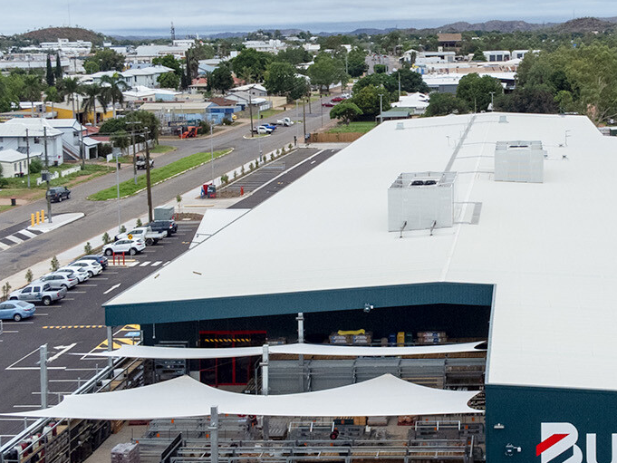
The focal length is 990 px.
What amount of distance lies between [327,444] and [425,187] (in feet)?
43.7

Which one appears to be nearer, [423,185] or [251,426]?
[251,426]

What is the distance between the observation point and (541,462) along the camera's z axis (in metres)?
23.4

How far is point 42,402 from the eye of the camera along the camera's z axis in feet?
115

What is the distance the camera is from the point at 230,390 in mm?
33766

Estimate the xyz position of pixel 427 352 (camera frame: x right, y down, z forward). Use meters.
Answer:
(3.61, 3.70, 29.94)

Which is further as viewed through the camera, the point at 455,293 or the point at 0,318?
the point at 0,318

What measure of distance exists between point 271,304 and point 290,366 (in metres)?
3.16

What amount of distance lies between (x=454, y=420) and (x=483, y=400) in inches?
134

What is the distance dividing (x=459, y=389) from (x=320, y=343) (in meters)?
5.67

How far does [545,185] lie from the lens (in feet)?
163

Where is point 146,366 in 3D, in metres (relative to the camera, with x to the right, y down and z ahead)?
(-5.55, 4.73, 35.79)

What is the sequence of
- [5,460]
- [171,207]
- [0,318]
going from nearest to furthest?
1. [5,460]
2. [0,318]
3. [171,207]

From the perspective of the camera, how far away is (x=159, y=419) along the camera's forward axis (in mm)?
28937

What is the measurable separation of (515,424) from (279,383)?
11490mm

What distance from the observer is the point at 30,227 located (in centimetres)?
7736

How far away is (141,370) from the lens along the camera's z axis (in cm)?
3565

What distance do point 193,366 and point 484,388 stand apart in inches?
510

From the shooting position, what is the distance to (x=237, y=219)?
47457mm

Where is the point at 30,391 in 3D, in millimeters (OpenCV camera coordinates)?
(-10516, 6183, 40041)

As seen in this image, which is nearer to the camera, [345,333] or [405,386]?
[405,386]

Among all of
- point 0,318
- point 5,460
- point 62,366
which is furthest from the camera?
point 0,318

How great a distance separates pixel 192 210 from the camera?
268ft
